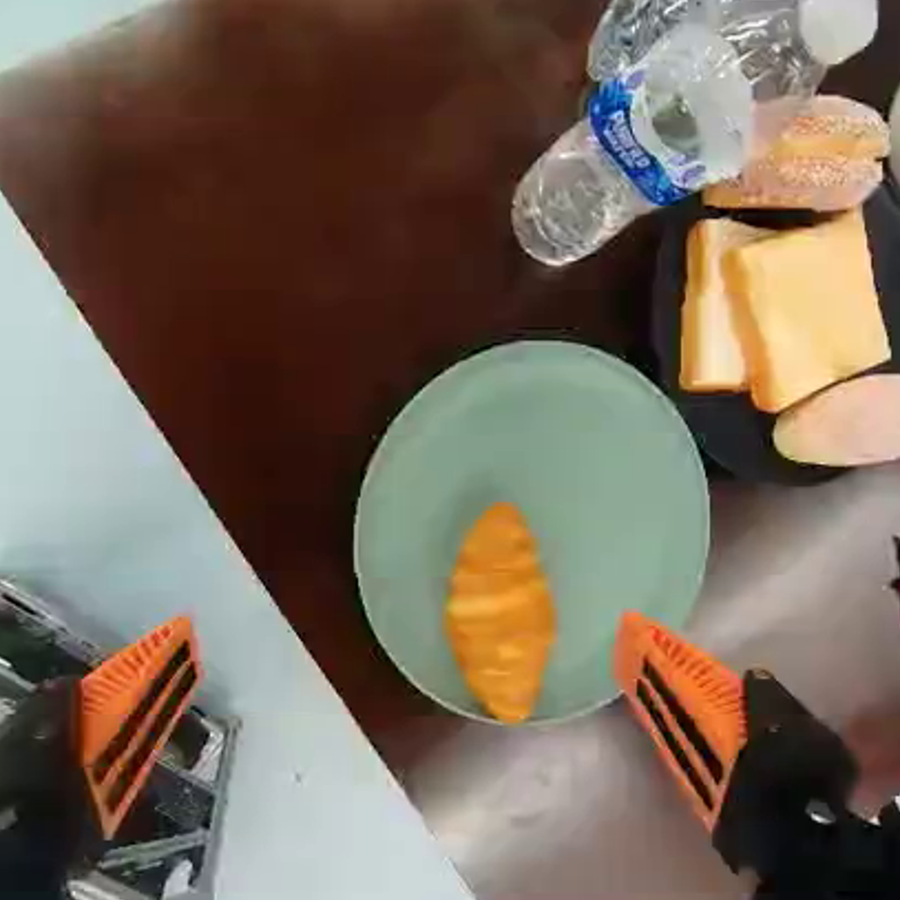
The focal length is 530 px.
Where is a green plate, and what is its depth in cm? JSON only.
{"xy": [607, 447], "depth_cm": 37.3}
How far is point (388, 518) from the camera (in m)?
0.341
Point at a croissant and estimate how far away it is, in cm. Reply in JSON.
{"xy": [503, 615], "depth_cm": 32.6}
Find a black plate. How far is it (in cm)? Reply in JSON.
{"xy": [898, 284], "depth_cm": 41.2}
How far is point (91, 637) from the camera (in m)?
0.998
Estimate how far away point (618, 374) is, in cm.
35.8
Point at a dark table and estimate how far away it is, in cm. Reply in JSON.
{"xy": [231, 215], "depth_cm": 31.2}
